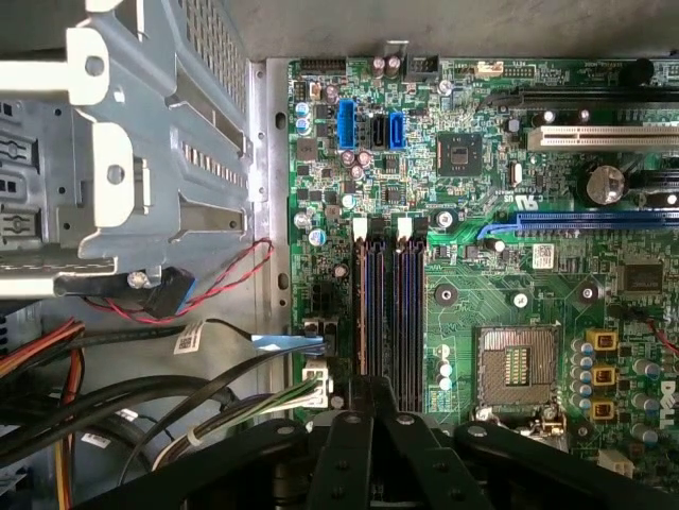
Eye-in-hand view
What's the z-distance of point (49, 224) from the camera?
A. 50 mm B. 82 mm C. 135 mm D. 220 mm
D
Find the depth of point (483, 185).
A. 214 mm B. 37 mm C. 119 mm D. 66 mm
A
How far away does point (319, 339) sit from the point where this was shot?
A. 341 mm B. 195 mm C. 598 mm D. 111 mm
B
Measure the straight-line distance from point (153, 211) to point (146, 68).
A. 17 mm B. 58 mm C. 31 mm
C
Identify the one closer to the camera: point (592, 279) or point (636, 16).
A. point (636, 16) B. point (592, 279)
A
